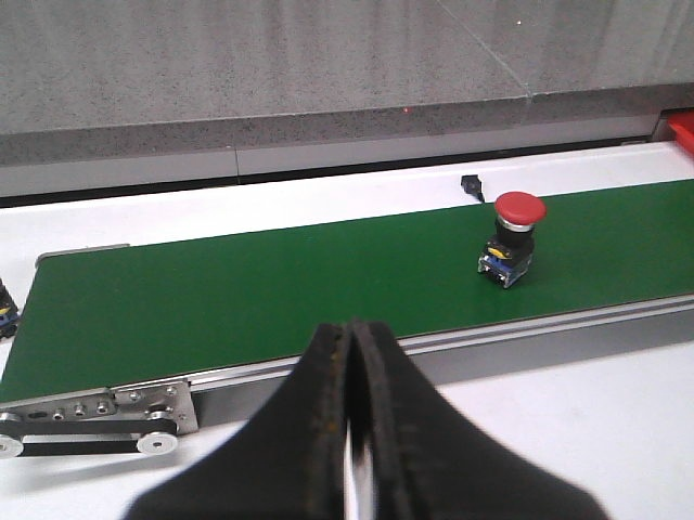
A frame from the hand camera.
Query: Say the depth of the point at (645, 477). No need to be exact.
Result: 40 cm
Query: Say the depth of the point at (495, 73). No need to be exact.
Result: 71 cm
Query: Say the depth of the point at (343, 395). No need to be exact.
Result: 9 cm
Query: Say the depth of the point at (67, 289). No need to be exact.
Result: 44 cm
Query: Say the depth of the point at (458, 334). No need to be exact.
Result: 42 cm
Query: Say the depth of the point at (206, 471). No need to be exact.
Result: 6 cm
